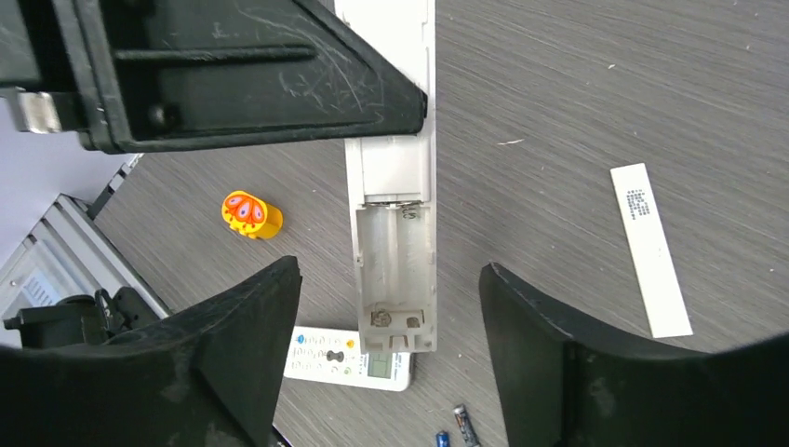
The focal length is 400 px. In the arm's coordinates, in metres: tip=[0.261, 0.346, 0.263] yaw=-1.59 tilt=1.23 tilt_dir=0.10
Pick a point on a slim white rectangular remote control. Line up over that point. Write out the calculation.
Slim white rectangular remote control: at (327, 360)
Going straight down, the gripper lands at: (388, 270)
Offset right in the image ≈ -0.137 m
Offset up in the image ≈ -0.031 m
Image right, in the arm's axes = (cos(yaw), sin(yaw)) = (cos(-1.59), sin(-1.59)) = (-0.019, -1.000)
Image up, in the arm's axes = (-sin(yaw), cos(yaw)) = (1.000, -0.019)
Move = offset right · image right + offset up · image up = -0.137 · (-0.019, -1.000) + (-0.031) · (1.000, -0.019) = (-0.028, 0.138) m
New position = tip + move = (0.261, 0.346) + (-0.028, 0.138) = (0.233, 0.484) m
Distance to move = √((-0.028)² + 0.138²) = 0.141 m
Already lined up (within 0.02 m)? 0.141 ≥ 0.02, so no
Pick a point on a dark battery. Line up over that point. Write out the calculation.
Dark battery: at (461, 414)
Going straight down, the gripper lands at: (388, 270)
Offset right in the image ≈ -0.015 m (measured parallel to the ground, though from here the point appears right of the landing spot)
Offset up in the image ≈ -0.075 m
Image right, in the arm's axes = (cos(yaw), sin(yaw)) = (cos(-1.59), sin(-1.59)) = (-0.019, -1.000)
Image up, in the arm's axes = (-sin(yaw), cos(yaw)) = (1.000, -0.019)
Move = offset right · image right + offset up · image up = -0.015 · (-0.019, -1.000) + (-0.075) · (1.000, -0.019) = (-0.075, 0.016) m
New position = tip + move = (0.261, 0.346) + (-0.075, 0.016) = (0.186, 0.362) m
Distance to move = √((-0.075)² + 0.016²) = 0.077 m
Already lined up (within 0.02 m)? 0.077 ≥ 0.02, so no
